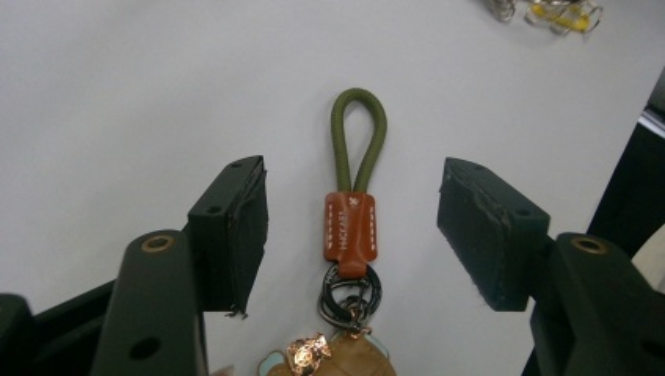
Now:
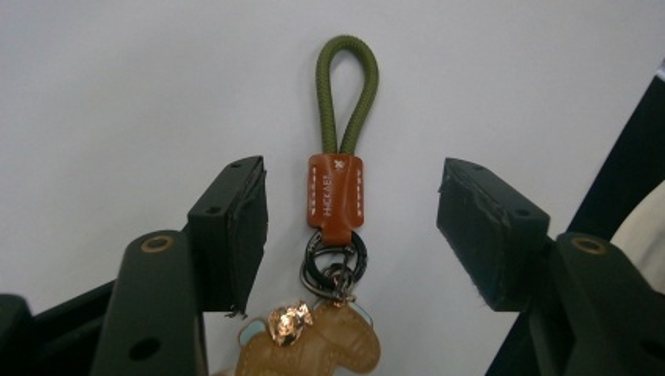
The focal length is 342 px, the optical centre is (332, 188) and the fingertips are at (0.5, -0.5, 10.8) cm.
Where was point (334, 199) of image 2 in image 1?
[350, 234]
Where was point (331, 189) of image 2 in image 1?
[346, 224]
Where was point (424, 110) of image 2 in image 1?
[429, 154]
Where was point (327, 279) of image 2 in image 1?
[343, 311]
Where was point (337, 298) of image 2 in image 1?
[355, 328]
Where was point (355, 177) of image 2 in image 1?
[368, 214]
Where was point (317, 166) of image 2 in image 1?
[333, 203]
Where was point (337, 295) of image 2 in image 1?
[355, 325]
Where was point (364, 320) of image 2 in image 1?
[381, 352]
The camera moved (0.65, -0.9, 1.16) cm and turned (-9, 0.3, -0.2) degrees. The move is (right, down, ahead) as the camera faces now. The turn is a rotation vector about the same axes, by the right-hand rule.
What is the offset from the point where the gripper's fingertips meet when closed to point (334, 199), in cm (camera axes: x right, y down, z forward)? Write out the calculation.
In image 1: (350, 234)
Lens distortion: small
Corrected for the turn = (350, 234) rotated by (9, -0.3, 0.2) degrees = (348, 180)
Parallax in y = 180 - 199 = -19 px
Pixels from centre = 180 - 188 = -8 px
Depth = (focal length · move down - pixels from centre · move ahead) / parallax = (342 · (-0.9) - (-8) · 1.16) / (-19) = (-307.8 - (-9.28)) / (-19) = -298.52 / (-19) = 15.7 cm
Right of the camera = (x - centre x) · depth / focal length = (334 - 332) · 15.7 / 342 = 0.1 cm
Down from the camera = (y - centre y) · depth / focal length = (199 - 188) · 15.7 / 342 = 0.5 cm
From the fingertips = (right, down, depth) - fingertips = (0.1, 0.5, 15.7) - (0.5, -0.5, 10.8) = (-0.4, 1.0, 4.9) cm
Between the fingers? no
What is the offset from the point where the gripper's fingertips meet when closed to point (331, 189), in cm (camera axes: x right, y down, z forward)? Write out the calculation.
In image 1: (346, 224)
Lens distortion: small
Corrected for the turn = (346, 224) rotated by (9, -0.3, 0.2) degrees = (344, 170)
Parallax in y = 170 - 189 = -19 px
Pixels from centre = 170 - 188 = -18 px
Depth = (focal length · move down - pixels from centre · move ahead) / parallax = (342 · (-0.9) - (-18) · 1.16) / (-19) = (-307.8 - (-20.88)) / (-19) = -286.92 / (-19) = 15.1 cm
Right of the camera = (x - centre x) · depth / focal length = (331 - 332) · 15.1 / 342 = 0.0 cm
Down from the camera = (y - centre y) · depth / focal length = (189 - 188) · 15.1 / 342 = 0.0 cm
From the fingertips = (right, down, depth) - fingertips = (0.0, 0.0, 15.1) - (0.5, -0.5, 10.8) = (-0.5, 0.5, 4.3) cm
Between the fingers? no
